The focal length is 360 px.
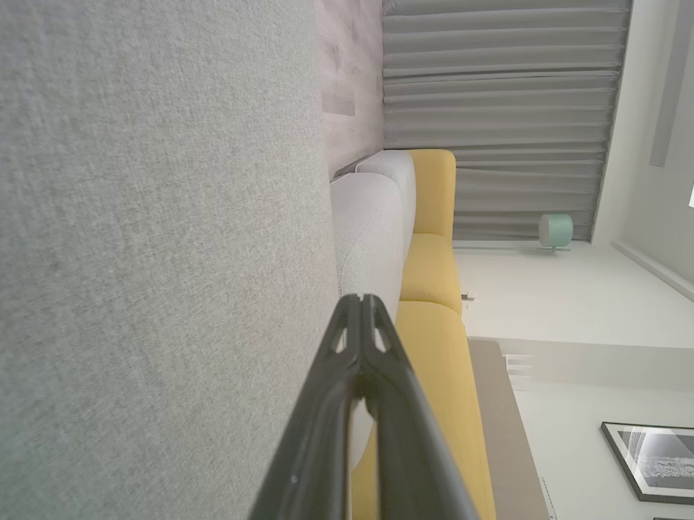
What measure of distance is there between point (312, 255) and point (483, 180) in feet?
11.927

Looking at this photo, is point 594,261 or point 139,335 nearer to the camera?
point 139,335

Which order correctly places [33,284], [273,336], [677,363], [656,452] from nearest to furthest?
[33,284] → [273,336] → [656,452] → [677,363]

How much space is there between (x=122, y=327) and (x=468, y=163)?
3.790 m

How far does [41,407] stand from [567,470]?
6.357 ft

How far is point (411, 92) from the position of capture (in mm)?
3457

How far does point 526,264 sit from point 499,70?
1.754m

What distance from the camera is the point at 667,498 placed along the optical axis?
1302 millimetres

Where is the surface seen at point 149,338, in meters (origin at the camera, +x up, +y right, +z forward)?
(-0.031, -0.078, 0.143)

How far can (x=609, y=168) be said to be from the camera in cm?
325.5

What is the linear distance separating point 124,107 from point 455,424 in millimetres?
1120

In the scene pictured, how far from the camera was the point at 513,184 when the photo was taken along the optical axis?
3.549 m

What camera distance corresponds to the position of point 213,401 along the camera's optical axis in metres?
0.182

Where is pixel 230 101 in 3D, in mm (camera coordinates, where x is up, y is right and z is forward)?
(83, -61, 196)

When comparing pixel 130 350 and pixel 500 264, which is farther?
pixel 500 264

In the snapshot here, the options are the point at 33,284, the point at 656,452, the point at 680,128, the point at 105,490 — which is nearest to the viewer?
the point at 33,284

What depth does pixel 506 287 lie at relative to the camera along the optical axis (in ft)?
8.695

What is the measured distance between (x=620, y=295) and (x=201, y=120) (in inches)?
118.91

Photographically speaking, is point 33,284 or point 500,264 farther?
point 500,264

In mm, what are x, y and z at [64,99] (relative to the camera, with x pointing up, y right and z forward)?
(49, -86, 112)

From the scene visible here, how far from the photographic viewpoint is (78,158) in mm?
116

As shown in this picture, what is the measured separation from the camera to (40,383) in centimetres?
10.6

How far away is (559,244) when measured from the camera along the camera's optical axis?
311.2 centimetres
